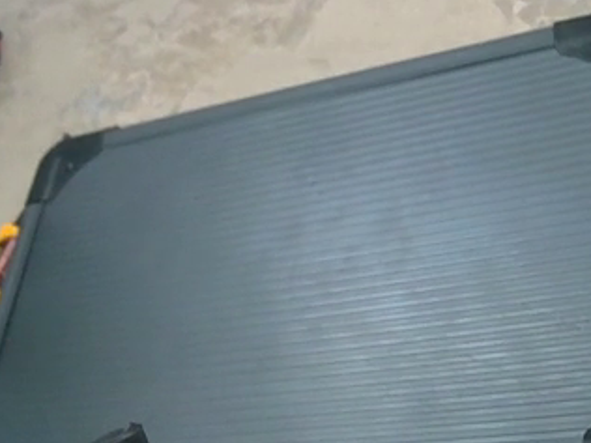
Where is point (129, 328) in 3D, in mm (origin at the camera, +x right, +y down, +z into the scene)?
(-70, 46, 361)

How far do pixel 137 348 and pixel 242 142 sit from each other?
0.348ft

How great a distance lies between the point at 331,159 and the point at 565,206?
0.356 feet

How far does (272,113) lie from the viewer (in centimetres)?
38.9

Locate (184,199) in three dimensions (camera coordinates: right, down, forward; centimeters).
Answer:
(-5.0, -1.0, 38.7)

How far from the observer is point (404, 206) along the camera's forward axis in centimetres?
32.4

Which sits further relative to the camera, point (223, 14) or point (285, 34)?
point (223, 14)

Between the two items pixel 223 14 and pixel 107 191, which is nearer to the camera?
pixel 107 191

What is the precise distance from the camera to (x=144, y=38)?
65.0cm

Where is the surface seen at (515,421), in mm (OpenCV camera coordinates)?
(72, 66, 258)

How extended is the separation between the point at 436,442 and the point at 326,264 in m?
0.090

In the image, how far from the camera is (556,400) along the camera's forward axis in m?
0.255

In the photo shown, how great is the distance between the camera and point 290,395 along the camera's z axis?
30.4cm

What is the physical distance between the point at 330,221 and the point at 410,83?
74mm

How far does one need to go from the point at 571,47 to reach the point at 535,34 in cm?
1.9

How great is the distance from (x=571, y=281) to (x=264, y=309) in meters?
0.123

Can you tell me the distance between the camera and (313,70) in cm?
54.2

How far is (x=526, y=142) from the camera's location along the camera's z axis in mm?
312

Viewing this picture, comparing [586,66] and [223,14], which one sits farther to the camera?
[223,14]

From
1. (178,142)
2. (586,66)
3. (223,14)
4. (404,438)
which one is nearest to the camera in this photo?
(404,438)

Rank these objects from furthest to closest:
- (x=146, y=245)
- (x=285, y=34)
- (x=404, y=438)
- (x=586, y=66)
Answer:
(x=285, y=34), (x=146, y=245), (x=586, y=66), (x=404, y=438)

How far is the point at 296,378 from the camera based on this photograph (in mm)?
307

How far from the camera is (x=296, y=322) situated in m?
0.321
